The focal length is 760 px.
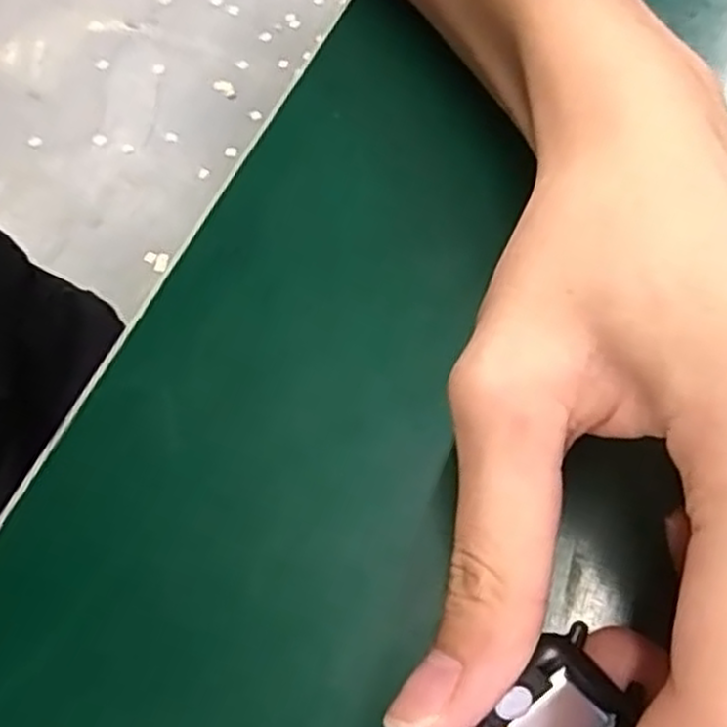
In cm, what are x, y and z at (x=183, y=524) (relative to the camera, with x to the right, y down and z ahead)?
(-4.1, 3.9, 19.5)

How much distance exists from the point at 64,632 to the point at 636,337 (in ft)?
0.470

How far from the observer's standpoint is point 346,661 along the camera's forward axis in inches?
6.91

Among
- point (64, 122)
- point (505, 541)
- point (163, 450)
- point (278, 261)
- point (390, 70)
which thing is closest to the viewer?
point (505, 541)

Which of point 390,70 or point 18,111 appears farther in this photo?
point 18,111

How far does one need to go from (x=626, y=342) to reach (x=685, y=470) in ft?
0.084

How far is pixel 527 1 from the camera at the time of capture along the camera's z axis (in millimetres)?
180

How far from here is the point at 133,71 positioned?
4.557 ft

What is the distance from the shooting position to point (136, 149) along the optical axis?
4.251 ft

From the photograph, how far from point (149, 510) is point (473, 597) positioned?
0.310 ft

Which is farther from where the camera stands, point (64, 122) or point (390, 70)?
point (64, 122)

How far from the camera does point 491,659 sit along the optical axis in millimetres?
130

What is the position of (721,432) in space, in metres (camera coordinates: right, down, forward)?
(0.056, 0.011, 0.109)

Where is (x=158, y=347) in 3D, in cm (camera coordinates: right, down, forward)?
(-5.3, -0.4, 22.1)

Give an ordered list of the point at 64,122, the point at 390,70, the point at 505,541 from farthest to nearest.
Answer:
the point at 64,122 > the point at 390,70 > the point at 505,541

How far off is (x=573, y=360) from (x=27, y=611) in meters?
0.137

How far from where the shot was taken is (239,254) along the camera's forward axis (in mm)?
233

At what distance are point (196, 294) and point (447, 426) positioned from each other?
0.084m

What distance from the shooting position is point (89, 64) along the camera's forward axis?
1.414 metres

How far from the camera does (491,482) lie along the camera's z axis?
13.9 centimetres

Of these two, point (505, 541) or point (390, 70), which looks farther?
point (390, 70)

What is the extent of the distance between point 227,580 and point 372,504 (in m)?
0.038

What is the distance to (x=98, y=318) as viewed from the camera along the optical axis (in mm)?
466
